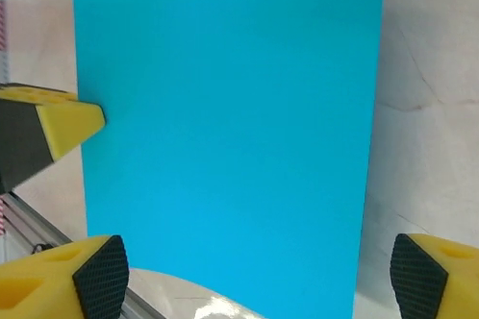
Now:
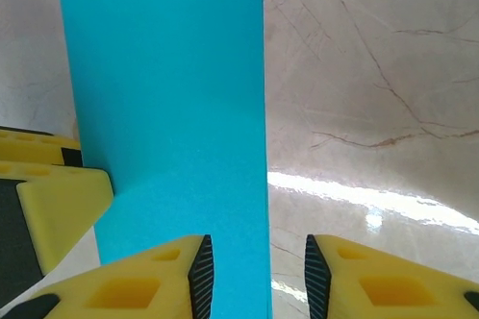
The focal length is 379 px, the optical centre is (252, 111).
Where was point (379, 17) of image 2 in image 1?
[420, 40]
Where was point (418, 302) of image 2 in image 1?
on the gripper
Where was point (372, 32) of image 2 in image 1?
[416, 47]
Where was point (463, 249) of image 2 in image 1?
[456, 171]
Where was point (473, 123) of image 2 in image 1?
[465, 97]
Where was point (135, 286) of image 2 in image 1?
on the gripper
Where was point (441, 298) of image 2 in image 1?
on the gripper
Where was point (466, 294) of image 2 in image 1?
on the gripper
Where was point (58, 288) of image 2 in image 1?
on the gripper
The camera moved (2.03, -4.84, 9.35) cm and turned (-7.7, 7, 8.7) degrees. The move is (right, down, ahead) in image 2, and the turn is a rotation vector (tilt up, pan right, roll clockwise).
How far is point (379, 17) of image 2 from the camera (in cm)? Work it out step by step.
In image 1: (420, 40)
Lens distortion: small
With the camera's turn undone = (420, 40) rotated by (7.7, -7, -8.7) degrees = (356, -31)
Disparity in y = -31 - 17 = -48 px
Pixels from centre = -31 - 111 = -142 px
Depth = (focal length × move down - pixels from centre × move ahead) / disparity = (379 × (-4.84) - (-142) × 9.35) / (-48) = (-1834.36 - (-1327.7)) / (-48) = -506.66 / (-48) = 10.6 cm
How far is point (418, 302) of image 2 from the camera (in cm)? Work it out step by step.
In image 1: it moves with the camera, so can't triangulate
Estimated depth ≈ 6.4 cm
